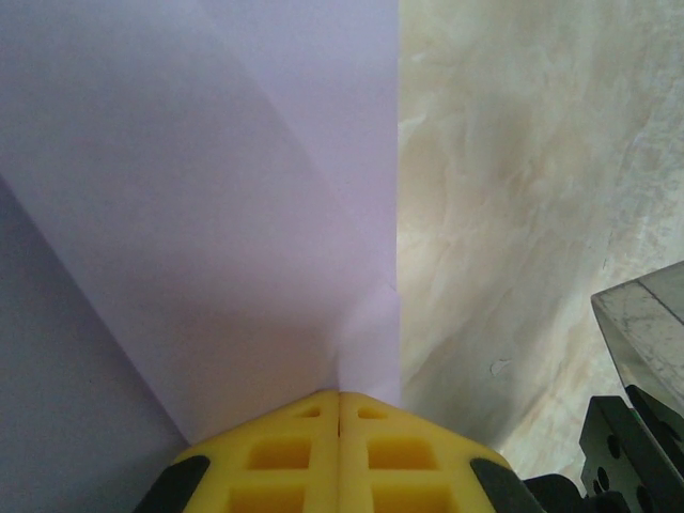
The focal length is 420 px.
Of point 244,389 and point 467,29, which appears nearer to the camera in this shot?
point 244,389

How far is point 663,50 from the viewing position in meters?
0.212

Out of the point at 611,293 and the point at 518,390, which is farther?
the point at 518,390

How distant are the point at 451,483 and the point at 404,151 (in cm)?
6.5

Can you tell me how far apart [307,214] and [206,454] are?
0.044 meters

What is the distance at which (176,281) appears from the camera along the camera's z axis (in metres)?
0.064

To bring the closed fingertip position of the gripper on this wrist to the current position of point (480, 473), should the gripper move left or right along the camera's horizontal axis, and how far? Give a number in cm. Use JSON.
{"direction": "right", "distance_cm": 2.0}

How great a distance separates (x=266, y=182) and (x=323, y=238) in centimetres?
1.7

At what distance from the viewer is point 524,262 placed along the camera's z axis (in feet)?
0.492

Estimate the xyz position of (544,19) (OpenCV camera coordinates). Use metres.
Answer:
(0.062, -0.071, 0.123)

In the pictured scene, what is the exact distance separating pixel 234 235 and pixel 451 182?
2.47 inches

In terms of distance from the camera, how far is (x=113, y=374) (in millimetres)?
60

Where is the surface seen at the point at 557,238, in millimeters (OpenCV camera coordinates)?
(89, -9, 168)

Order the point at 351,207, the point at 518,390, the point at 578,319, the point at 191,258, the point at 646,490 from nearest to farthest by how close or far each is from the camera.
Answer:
1. the point at 191,258
2. the point at 351,207
3. the point at 646,490
4. the point at 518,390
5. the point at 578,319

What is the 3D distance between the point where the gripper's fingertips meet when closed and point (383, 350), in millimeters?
19

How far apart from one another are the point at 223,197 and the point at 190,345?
0.080 ft

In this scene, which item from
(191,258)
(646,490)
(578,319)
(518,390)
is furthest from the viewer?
(578,319)

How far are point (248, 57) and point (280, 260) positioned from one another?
0.110 ft

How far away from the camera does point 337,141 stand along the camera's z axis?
0.260ft

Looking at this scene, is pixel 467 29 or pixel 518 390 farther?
pixel 518 390

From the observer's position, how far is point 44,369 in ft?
0.177

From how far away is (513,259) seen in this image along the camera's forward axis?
0.144 meters

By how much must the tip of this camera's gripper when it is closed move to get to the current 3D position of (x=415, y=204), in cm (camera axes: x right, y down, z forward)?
(1.8, -4.7, 0.6)

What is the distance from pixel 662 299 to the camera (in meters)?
0.080

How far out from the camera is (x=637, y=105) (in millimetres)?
203

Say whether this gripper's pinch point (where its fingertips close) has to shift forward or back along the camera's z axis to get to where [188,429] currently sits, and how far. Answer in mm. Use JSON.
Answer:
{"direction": "back", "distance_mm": 23}

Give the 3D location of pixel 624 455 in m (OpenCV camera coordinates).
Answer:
(0.082, 0.055, 0.117)
